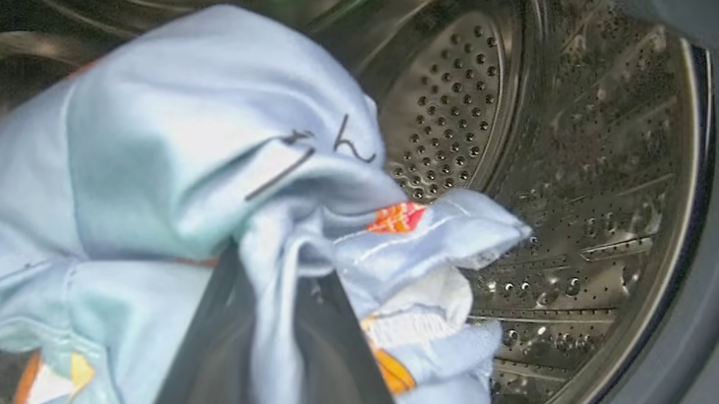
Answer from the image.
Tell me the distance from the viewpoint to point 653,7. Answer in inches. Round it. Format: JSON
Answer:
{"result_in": 6}
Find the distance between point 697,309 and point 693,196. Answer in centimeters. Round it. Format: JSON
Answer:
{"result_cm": 4}
